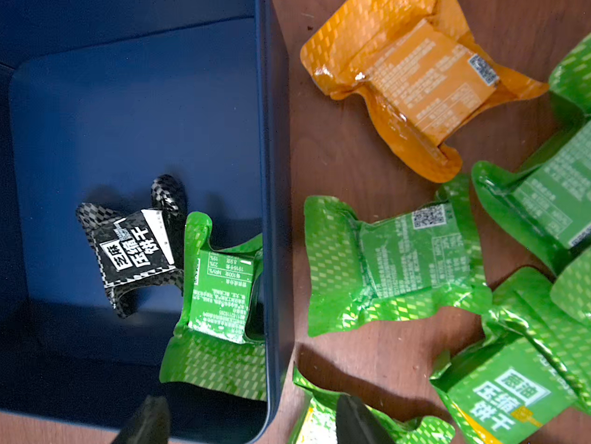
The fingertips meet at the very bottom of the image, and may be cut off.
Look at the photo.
How far ahead, along the approach direction, is the green packet at pixel [218, 302] from the gripper fingers? Approximately 6.8 cm.
Up or down, and how much, to bring the fingers in line with the black cookie packet at pixel [134, 244] in the wrist camera picture? 1.1 cm up.
Distance the end effector must still advance to draw even with the black cookie packet at pixel [134, 244]? Approximately 8.7 cm.
How big is the sideways gap from the hand to the green packet at pixel [218, 302], and which way? 2.1 cm left.
